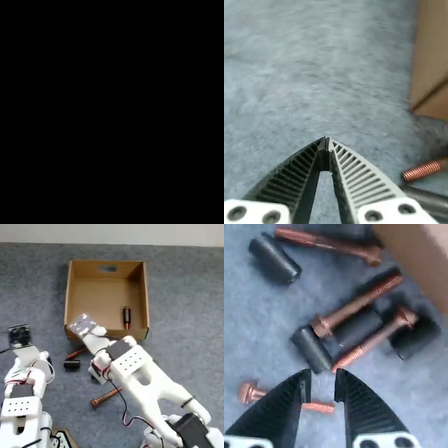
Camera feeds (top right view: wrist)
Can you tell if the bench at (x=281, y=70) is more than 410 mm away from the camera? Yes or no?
No

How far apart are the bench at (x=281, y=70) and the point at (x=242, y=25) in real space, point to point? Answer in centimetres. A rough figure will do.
Somewhere around 6 cm.

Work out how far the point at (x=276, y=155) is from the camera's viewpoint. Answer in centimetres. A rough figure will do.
That's 15 cm.

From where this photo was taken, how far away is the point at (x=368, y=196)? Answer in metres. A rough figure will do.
It's about 0.08 m away.

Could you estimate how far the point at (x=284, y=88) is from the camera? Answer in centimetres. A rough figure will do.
Close to 16 cm.

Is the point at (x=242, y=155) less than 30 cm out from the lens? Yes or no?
Yes

